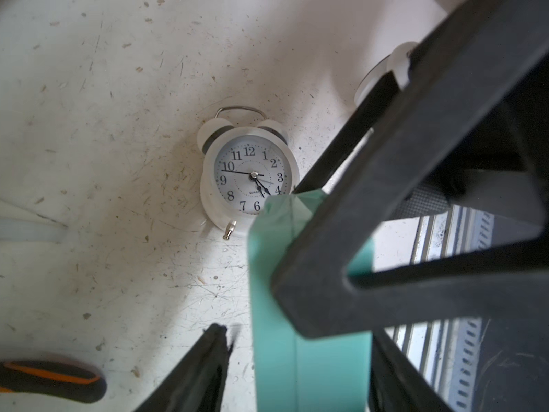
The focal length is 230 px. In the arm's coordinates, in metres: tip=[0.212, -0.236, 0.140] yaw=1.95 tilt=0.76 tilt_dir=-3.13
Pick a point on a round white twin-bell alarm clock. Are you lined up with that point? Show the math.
Round white twin-bell alarm clock: pixel (250, 165)
Spot straight below the gripper: (251, 295)
Error right in the picture: about -0.011 m
Error up in the picture: about 0.103 m
Picture right, in the arm's axes = (cos(yaw), sin(yaw)) = (cos(1.95), sin(1.95)) = (-0.370, 0.929)
Picture up, in the arm's axes = (-sin(yaw), cos(yaw)) = (-0.929, -0.370)
Move = error right * picture right + error up * picture up = -0.011 * (-0.370, 0.929) + 0.103 * (-0.929, -0.370) = (-0.092, -0.048) m
Goal = tip + move = (0.212, -0.236) + (-0.092, -0.048) = (0.120, -0.284) m
Length of the move = sqrt((-0.092)^2 + (-0.048)^2) = 0.104 m
Lined up (within 0.02 m)? 0.104 >= 0.02, so no
